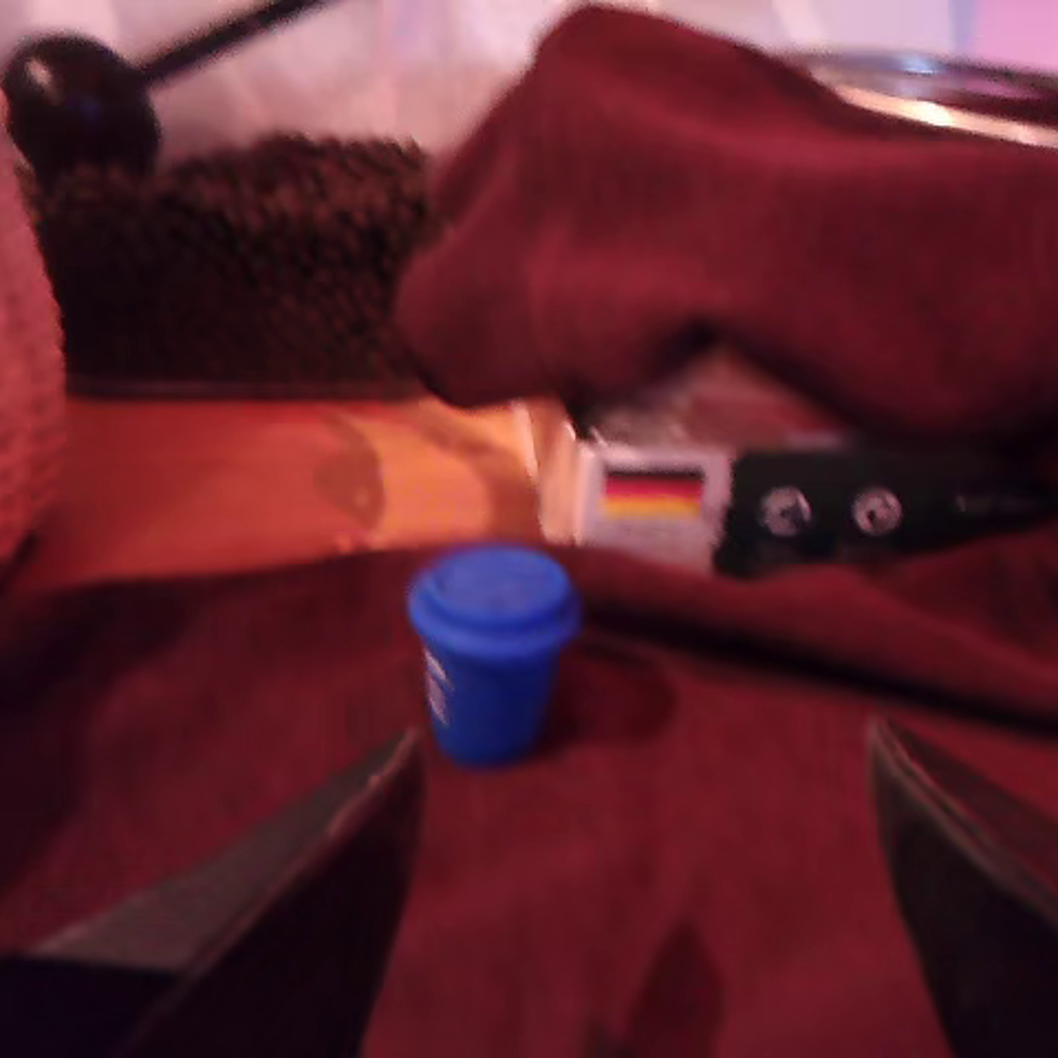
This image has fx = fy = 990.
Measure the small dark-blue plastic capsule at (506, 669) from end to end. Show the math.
Actual size ≈ 4.6 cm
Edge pixels: (480, 547), (525, 752)
Size in the image = √((525 - 480)² + (752 - 547)²) = 210 px
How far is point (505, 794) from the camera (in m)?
0.212
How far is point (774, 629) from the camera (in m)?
0.243
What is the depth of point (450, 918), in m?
0.183
